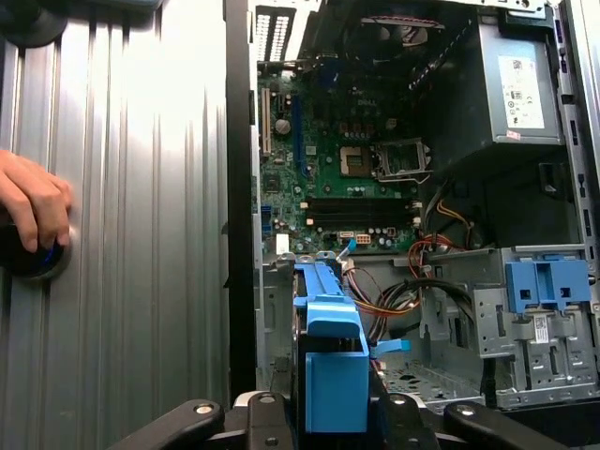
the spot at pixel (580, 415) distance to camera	12.7 in
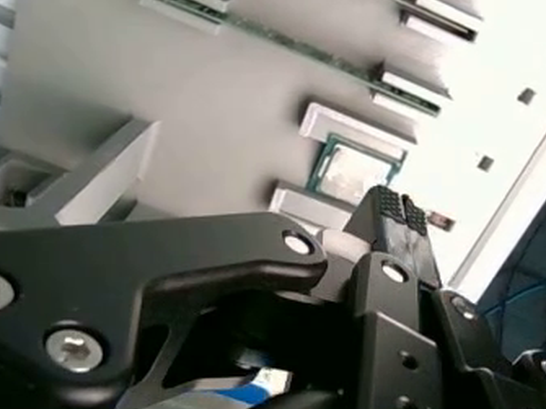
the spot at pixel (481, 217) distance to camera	13.6 in
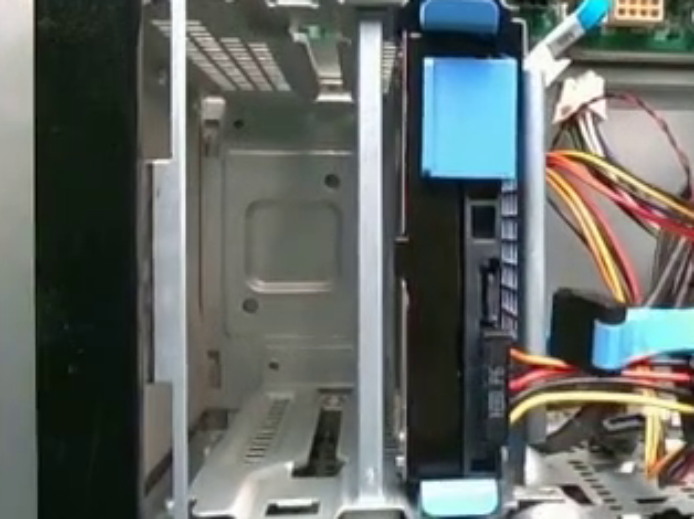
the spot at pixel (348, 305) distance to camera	13.9 in
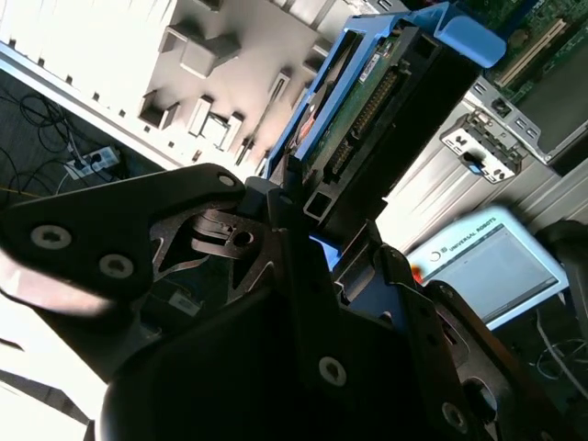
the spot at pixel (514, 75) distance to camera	17.2 in
